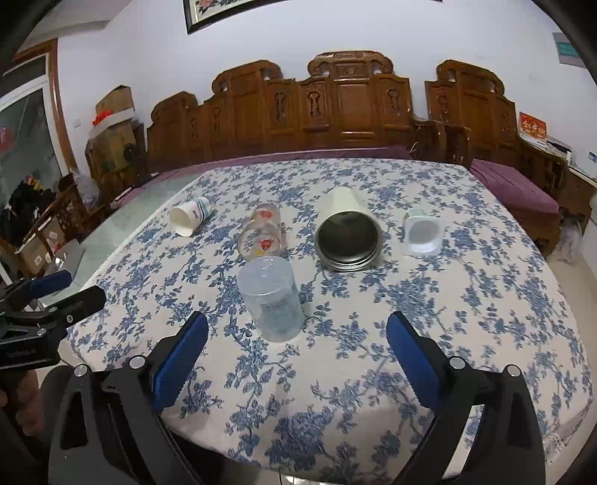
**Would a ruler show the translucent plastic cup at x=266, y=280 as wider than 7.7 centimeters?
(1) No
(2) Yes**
1

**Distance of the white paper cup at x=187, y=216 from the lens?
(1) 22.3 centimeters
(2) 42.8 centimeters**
2

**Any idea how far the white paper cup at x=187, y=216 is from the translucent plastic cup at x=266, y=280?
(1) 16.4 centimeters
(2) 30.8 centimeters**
2

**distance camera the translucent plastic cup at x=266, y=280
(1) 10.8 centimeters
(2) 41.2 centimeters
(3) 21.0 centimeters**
3

